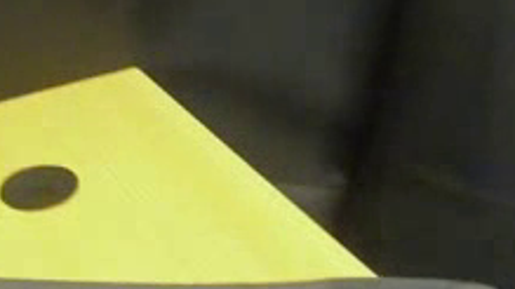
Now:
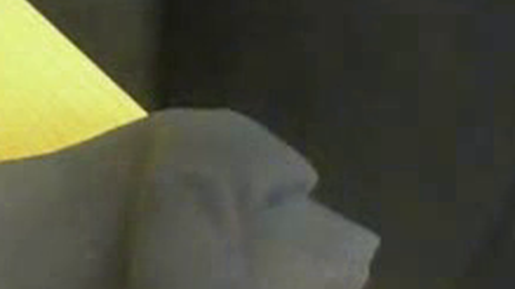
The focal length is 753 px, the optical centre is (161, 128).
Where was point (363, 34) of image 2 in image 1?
[474, 245]
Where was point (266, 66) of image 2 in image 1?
[403, 264]
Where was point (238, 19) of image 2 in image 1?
[388, 229]
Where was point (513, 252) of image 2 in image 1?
out of view
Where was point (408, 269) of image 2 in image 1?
out of view
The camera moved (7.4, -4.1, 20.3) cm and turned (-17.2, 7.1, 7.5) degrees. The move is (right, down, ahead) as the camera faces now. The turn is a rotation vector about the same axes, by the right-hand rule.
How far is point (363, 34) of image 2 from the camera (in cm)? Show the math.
In image 1: (474, 245)
Lens distortion: too large to triangulate
Depth ≈ 45.0 cm
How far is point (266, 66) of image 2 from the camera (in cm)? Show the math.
In image 1: (403, 264)
Lens distortion: too large to triangulate
Depth ≈ 49.5 cm
